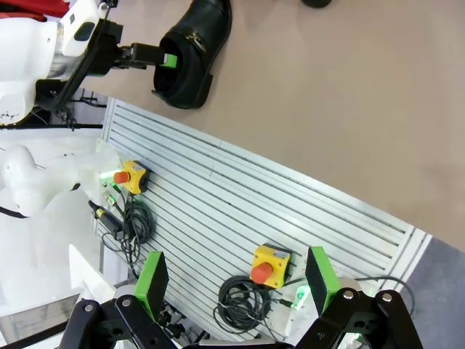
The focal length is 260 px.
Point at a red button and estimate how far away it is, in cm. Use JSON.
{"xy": [262, 272], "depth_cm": 52.1}
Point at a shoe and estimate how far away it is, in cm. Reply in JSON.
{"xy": [199, 35], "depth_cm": 40.2}
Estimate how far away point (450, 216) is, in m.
0.29
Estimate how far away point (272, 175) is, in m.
0.59
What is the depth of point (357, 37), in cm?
33.2
